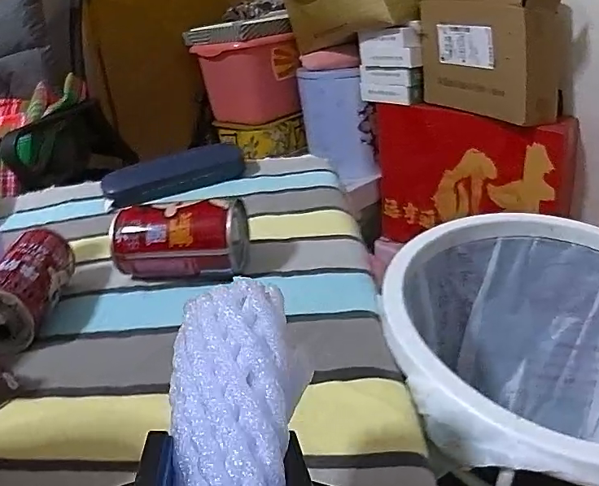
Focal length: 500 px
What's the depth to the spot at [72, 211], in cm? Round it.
Approximately 46cm.

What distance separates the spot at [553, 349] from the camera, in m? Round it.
Approximately 0.36m.

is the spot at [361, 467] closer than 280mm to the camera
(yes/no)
Yes.

